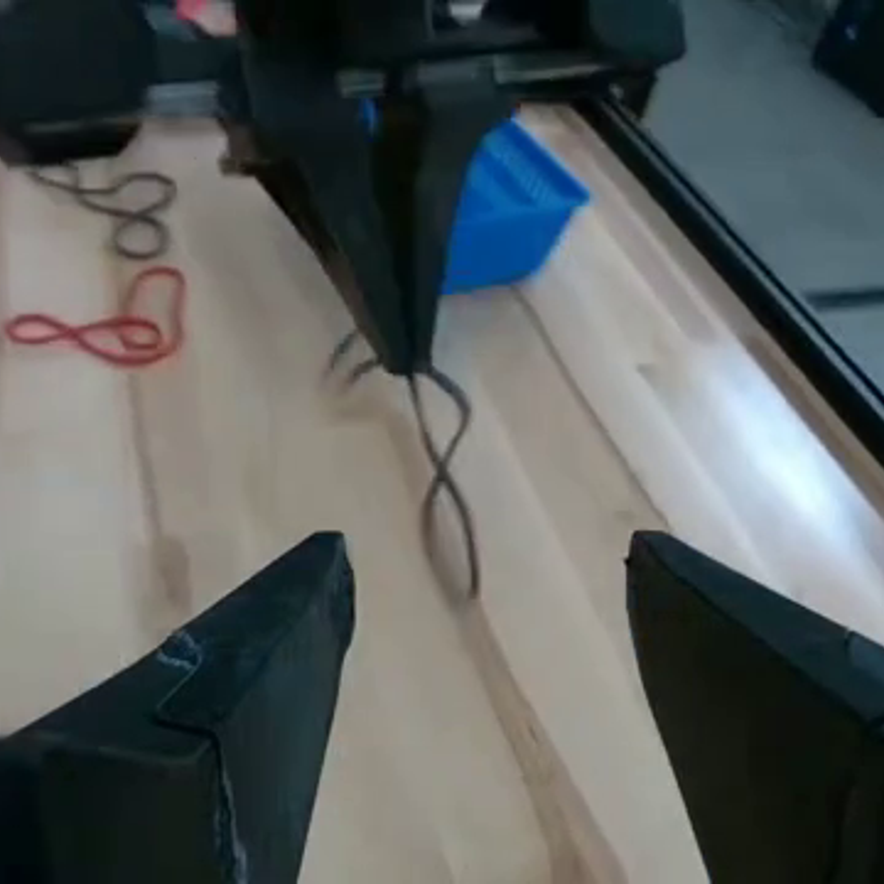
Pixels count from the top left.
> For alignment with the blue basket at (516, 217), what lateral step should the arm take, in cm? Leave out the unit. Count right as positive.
+3.4
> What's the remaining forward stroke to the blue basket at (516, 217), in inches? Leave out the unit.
12.9
